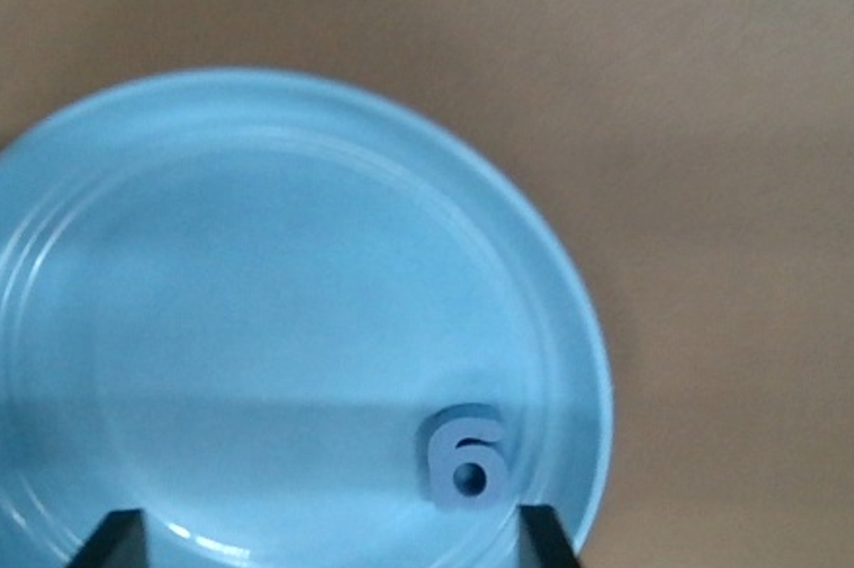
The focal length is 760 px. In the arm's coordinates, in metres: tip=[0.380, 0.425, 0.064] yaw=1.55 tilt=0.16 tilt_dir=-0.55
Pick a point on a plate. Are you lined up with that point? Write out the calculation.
Plate: at (213, 304)
Going straight down, the gripper lands at: (363, 397)
Gap right in the picture: about -0.044 m
Gap up in the picture: about 0.029 m
Picture right, in the arm's axes = (cos(yaw), sin(yaw)) = (cos(1.55), sin(1.55)) = (0.021, 1.000)
Picture up, in the arm's axes = (-sin(yaw), cos(yaw)) = (-1.000, 0.021)
Move = gap right * picture right + gap up * picture up = -0.044 * (0.021, 1.000) + 0.029 * (-1.000, 0.021) = (-0.030, -0.043) m
New position = tip + move = (0.380, 0.425) + (-0.030, -0.043) = (0.350, 0.382) m
Distance to move = sqrt((-0.030)^2 + (-0.043)^2) = 0.052 m
Lined up (within 0.02 m)? 0.052 >= 0.02, so no
